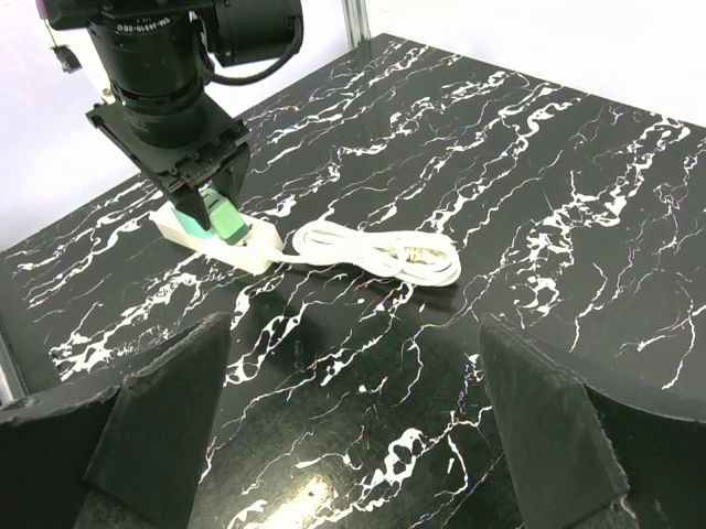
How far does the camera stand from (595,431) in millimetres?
76

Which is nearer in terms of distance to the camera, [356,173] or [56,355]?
[56,355]

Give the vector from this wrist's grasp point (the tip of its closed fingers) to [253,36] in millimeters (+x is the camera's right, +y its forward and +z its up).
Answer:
(-62, 113, 161)

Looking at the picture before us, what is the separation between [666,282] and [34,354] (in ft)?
2.028

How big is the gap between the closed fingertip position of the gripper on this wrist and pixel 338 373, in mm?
239

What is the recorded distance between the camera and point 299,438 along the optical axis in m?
0.346

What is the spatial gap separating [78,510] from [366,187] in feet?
1.570

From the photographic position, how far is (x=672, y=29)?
0.480 meters

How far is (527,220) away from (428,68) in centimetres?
36.2

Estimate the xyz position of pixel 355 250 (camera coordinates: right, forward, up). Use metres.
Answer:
(-0.002, 0.422, 0.018)

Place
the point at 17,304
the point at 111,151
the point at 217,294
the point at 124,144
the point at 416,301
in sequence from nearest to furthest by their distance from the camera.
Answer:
the point at 124,144, the point at 416,301, the point at 217,294, the point at 17,304, the point at 111,151

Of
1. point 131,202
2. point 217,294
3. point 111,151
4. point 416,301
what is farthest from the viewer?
point 111,151

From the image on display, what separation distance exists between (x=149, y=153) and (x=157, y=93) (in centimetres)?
6.2

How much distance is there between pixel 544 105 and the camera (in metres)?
0.582

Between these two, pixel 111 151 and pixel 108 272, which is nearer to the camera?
pixel 108 272

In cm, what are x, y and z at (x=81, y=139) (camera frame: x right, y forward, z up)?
(-39.1, 60.5, 18.4)

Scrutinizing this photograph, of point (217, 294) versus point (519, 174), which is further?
point (519, 174)

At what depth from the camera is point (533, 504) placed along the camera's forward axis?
0.341 feet

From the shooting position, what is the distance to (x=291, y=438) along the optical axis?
347 mm

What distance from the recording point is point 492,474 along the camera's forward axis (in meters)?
0.309

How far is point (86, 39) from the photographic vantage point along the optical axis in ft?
1.060

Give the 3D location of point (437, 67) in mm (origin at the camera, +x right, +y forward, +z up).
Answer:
(128, 686, 322)

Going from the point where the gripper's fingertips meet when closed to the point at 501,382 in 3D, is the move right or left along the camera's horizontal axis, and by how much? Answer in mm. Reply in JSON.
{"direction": "right", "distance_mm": 43}

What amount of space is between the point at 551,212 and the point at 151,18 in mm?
398

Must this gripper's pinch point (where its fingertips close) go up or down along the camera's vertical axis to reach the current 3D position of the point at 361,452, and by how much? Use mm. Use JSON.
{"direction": "down", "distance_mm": 122}

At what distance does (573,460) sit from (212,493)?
0.318 meters

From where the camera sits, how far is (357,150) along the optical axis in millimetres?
577
